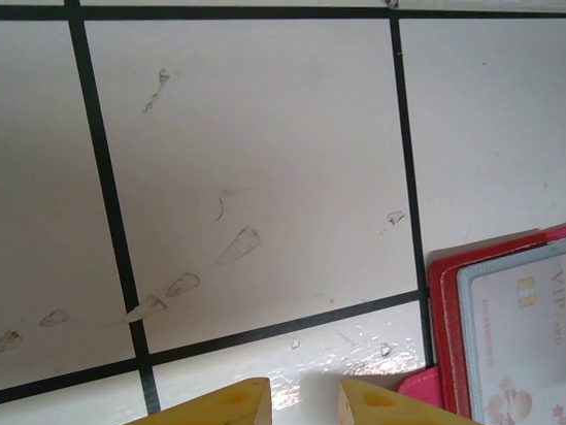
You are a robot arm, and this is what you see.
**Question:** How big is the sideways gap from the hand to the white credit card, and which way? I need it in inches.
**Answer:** right by 3.5 inches

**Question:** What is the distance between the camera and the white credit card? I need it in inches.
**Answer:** 6.4 inches

